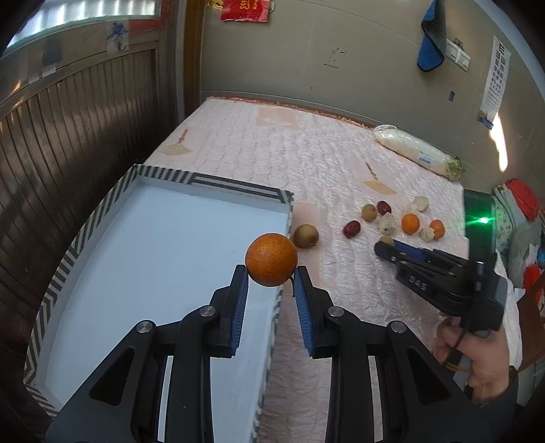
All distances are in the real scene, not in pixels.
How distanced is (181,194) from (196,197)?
2.2 centimetres

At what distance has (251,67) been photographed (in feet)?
1.940

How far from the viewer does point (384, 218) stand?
10.74 inches

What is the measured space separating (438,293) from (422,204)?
267 millimetres

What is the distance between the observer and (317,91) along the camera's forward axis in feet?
2.109

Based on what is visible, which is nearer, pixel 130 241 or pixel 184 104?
pixel 130 241

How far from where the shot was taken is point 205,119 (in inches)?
17.28

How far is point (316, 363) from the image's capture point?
0.512 feet

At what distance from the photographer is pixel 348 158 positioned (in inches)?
15.87

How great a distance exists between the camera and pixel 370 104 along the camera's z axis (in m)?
0.649

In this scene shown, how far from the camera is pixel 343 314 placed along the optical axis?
3.09 inches

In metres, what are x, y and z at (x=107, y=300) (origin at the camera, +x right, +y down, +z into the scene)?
(-0.165, 0.079, 0.155)

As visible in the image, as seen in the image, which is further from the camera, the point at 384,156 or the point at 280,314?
the point at 384,156

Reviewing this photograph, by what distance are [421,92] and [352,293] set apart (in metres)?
0.867

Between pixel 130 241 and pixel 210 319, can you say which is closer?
pixel 210 319

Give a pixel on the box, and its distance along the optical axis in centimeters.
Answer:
(153,245), 20.7 centimeters

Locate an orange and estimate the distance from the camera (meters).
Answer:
[271, 259], 0.120 meters

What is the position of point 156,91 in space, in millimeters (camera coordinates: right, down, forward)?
(-325, -377, 452)

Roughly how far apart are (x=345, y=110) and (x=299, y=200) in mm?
613
